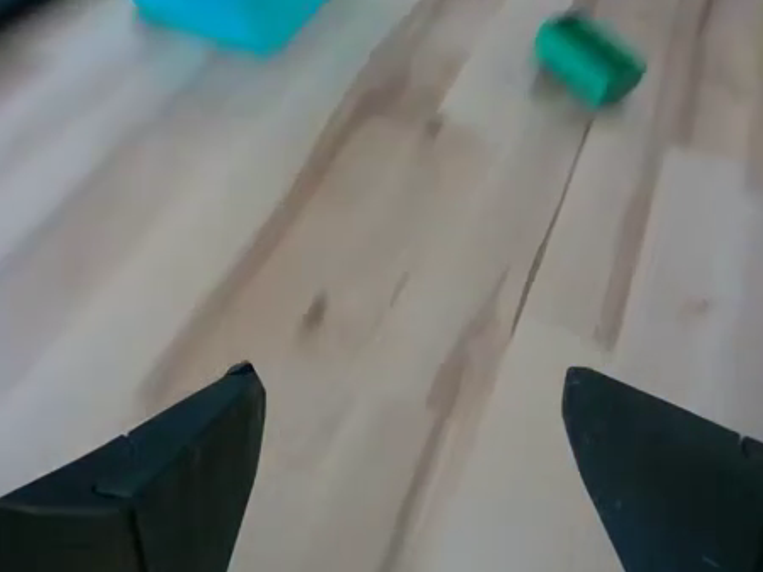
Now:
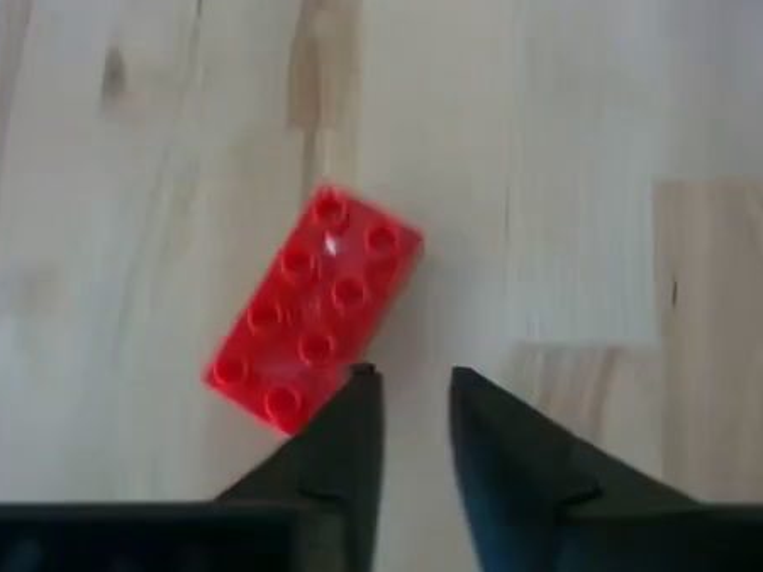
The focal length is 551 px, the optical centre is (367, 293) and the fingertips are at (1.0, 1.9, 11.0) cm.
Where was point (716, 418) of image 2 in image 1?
out of view
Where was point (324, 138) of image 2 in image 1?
[450, 428]
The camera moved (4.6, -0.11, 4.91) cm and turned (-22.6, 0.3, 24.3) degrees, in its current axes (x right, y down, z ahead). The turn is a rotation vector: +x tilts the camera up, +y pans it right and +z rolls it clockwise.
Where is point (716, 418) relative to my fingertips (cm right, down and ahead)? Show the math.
In image 1: out of view, so can't triangulate
Depth by eye ≈ 14.9 cm
Right of the camera = (x − centre x) × depth / focal length = (716 − 367) × 14.9 / 551 = 9.4 cm
Down from the camera = (y − centre y) × depth / focal length = (418 − 293) × 14.9 / 551 = 3.4 cm
Offset = (right, down, depth) − fingertips = (9.4, 3.4, 14.9) − (1.0, 1.9, 11.0) = (8.4, 1.5, 3.9) cm
Would closing now pinch that exact spot? no
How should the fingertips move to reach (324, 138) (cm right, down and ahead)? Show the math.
In image 1: (450, 428)
Lens distortion: small
With the camera's turn undone = (450, 428) rotated by (22.6, -0.3, -24.3) degrees = (449, 168)
Shift in x = 449 − 324 = 125 px
Pixels from centre = 449 − 367 = 82 px
Depth = (focal length × move right − pixels from centre × move ahead) / shift = (551 × 4.6 − 82 × 4.91) / 125 = (2534.6 − 402.62) / 125 = 2131.98 / 125 = 17.1 cm
Right of the camera = (x − centre x) × depth / focal length = (324 − 367) × 17.1 / 551 = -1.3 cm
Down from the camera = (y − centre y) × depth / focal length = (138 − 293) × 17.1 / 551 = -4.8 cm
Offset = (right, down, depth) − fingertips = (-1.3, -4.8, 17.1) − (1.0, 1.9, 11.0) = (-2.3, -6.7, 6.1) cm
Would closing now pinch that exact spot? no
